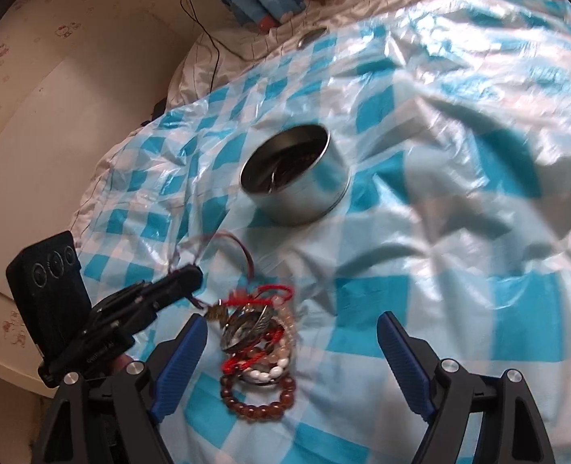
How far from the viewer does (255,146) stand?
337 millimetres

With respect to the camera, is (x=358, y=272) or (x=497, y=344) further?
(x=358, y=272)

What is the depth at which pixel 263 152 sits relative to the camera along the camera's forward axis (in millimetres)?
262

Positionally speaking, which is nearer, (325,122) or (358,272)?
(358,272)

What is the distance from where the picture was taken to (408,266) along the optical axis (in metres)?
0.146

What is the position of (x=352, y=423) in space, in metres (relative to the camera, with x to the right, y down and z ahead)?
(0.038, 0.109, 0.108)

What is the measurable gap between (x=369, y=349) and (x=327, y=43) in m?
0.569

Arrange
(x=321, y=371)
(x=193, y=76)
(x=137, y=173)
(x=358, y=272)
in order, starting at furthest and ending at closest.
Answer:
(x=193, y=76)
(x=137, y=173)
(x=358, y=272)
(x=321, y=371)

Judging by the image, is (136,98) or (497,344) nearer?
(497,344)

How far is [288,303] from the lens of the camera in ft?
0.646

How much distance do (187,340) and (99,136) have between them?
3.109ft

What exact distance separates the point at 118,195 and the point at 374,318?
1.904ft

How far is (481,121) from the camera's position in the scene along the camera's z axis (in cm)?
13.5

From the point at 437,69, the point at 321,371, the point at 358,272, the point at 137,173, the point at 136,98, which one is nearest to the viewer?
the point at 321,371

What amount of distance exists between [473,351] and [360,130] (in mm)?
233

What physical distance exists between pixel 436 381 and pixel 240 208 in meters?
0.259

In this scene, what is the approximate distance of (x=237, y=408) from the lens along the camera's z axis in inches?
6.14

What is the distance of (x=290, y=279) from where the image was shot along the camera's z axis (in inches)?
7.99

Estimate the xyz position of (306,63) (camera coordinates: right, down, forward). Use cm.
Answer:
(3.9, -35.1, 43.0)

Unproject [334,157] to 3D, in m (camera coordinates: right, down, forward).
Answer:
(0.041, -0.064, 0.205)

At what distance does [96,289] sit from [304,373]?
0.442m

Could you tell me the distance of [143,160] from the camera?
0.507 m

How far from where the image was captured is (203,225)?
34.0 cm
